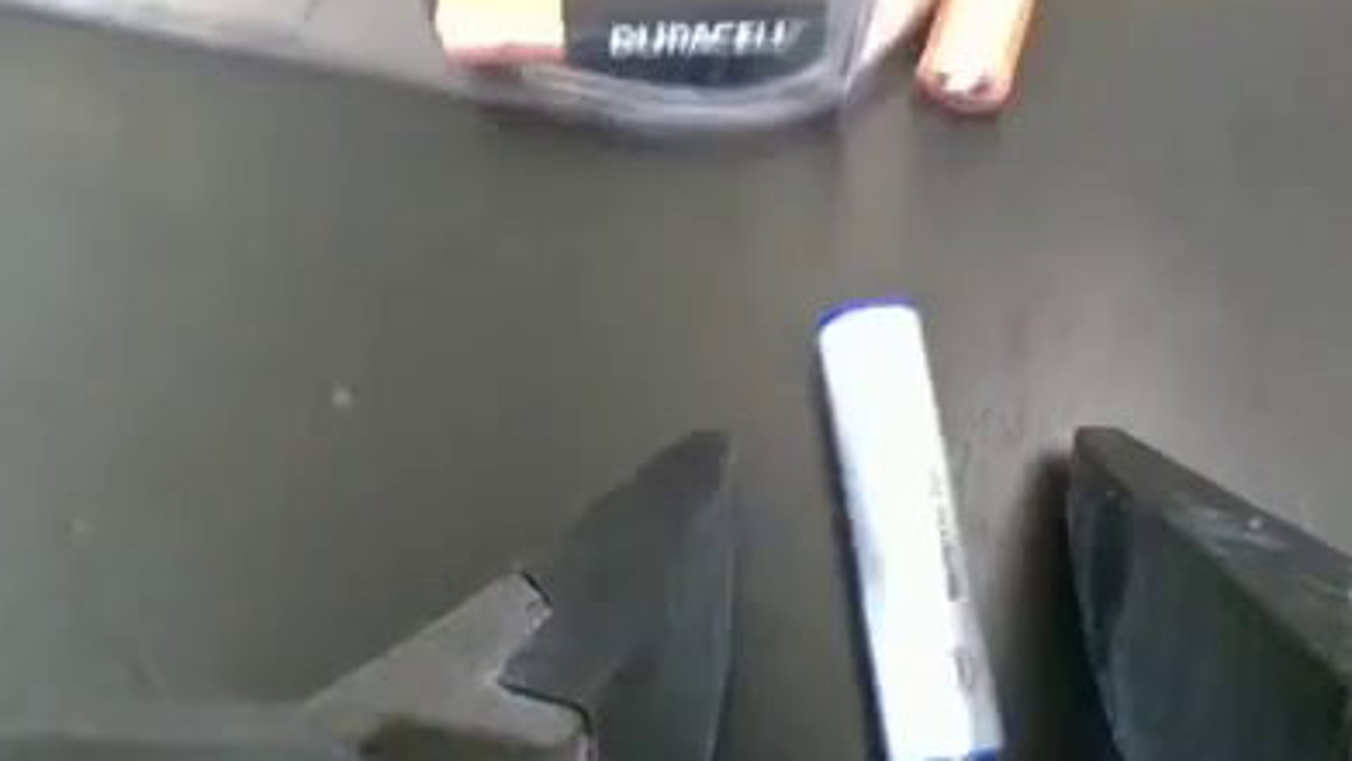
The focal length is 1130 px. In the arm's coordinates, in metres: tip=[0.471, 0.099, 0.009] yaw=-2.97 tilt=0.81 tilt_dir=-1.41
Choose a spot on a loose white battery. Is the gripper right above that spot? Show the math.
Loose white battery: pixel (904, 541)
Spot straight below the gripper: (881, 497)
Offset right in the image: about 0.001 m
Offset up in the image: about -0.004 m
Image right, in the arm's axes = (cos(yaw), sin(yaw)) = (cos(-2.97), sin(-2.97)) = (-0.985, -0.171)
Image up, in the arm's axes = (-sin(yaw), cos(yaw)) = (0.171, -0.985)
Move = offset right * image right + offset up * image up = 0.001 * (-0.985, -0.171) + (-0.004) * (0.171, -0.985) = (-0.002, 0.004) m
Goal = tip + move = (0.471, 0.099) + (-0.002, 0.004) = (0.469, 0.103) m
Distance to move = sqrt((-0.002)^2 + 0.004^2) = 0.004 m
Lined up (within 0.02 m)? 0.004 < 0.02, so yes
